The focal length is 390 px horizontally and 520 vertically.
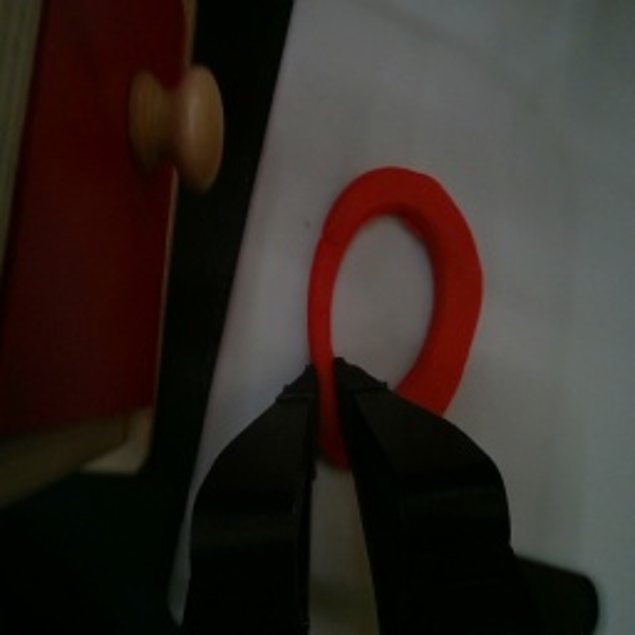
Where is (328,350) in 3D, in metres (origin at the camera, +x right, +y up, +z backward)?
(0.004, -0.009, -0.143)

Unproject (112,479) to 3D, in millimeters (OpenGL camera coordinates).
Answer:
(-74, -44, -138)

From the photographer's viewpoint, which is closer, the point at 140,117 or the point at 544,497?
the point at 140,117

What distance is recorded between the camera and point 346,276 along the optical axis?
15.4 cm

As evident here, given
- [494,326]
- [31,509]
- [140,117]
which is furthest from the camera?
[494,326]

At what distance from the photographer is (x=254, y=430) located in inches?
3.78

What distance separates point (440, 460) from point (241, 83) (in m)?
0.139

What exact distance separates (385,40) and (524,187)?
0.082 m

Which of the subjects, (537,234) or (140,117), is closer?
(140,117)

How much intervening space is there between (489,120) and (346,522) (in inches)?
5.89

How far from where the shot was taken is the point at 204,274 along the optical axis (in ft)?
0.498

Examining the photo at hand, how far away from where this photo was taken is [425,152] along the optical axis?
17.3 centimetres

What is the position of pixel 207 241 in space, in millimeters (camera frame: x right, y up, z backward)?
(-44, 23, -153)

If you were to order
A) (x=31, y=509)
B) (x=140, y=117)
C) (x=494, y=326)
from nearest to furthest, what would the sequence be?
(x=140, y=117), (x=31, y=509), (x=494, y=326)

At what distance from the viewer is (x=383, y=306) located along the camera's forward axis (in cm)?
15.6

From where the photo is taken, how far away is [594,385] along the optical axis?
0.576 ft

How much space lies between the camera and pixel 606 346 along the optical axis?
0.586 ft

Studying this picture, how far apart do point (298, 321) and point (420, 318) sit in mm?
49

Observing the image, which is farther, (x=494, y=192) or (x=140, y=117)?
(x=494, y=192)

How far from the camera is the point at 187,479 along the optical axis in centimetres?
14.3

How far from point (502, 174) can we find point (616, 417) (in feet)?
0.323

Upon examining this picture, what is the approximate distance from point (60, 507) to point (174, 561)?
42 mm

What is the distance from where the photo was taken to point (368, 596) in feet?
0.475
